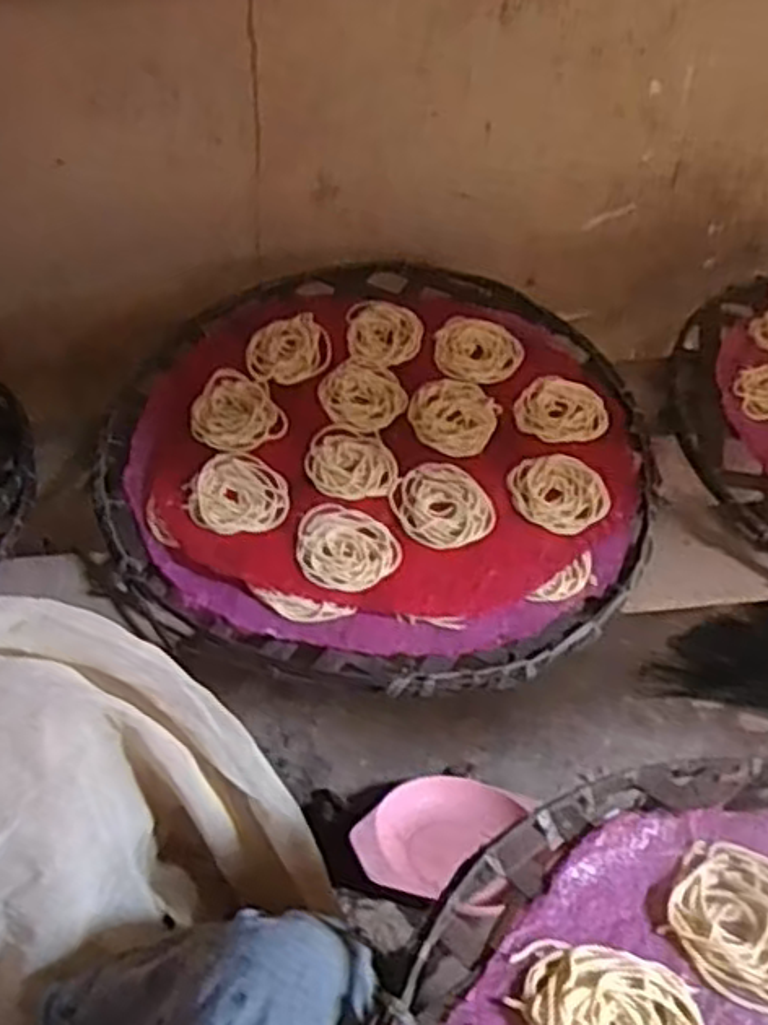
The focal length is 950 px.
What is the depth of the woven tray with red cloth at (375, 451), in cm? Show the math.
Opposite edges: (92, 476), (659, 480)
Real size: about 42.4 cm
Size in the image = sqrt((659 - 92)^2 + (480 - 476)^2) = 567 px
Depth = focal length * real size / size in the image = 950 * 42.4 / 567 = 71.0 cm
